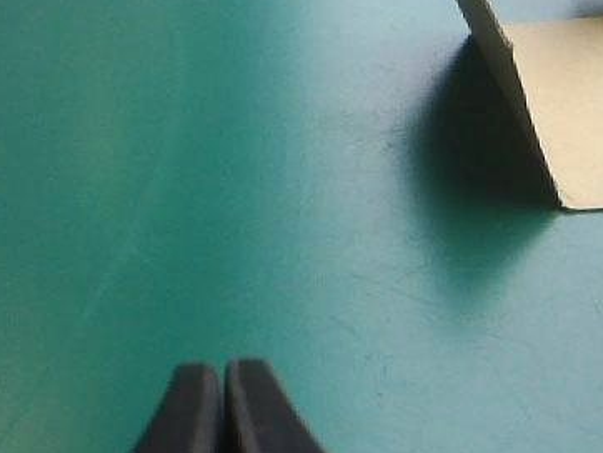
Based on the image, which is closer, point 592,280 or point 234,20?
point 592,280

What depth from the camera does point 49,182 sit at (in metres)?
0.436

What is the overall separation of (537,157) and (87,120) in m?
0.253

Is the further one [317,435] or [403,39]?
[403,39]

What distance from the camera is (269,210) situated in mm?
419

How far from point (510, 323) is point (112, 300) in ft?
0.573

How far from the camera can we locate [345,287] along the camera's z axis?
1.245 feet

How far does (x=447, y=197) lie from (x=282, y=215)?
84 mm

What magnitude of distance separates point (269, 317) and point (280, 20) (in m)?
0.270

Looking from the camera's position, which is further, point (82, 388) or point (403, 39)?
point (403, 39)

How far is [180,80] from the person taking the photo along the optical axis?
0.510m

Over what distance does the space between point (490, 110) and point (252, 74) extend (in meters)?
0.144

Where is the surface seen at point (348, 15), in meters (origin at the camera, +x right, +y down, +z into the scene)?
(0.032, -0.144, 0.568)

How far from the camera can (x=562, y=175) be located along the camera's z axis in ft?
1.441

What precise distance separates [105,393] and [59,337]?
39 millimetres

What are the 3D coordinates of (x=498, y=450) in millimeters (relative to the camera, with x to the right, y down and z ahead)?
(72, 83, 319)

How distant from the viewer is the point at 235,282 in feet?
1.251

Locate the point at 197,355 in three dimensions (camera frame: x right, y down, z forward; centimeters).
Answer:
(-4.4, 5.5, 34.9)

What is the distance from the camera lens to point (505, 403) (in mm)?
335

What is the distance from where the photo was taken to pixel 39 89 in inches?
19.88

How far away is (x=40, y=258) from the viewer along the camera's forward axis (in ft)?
1.284
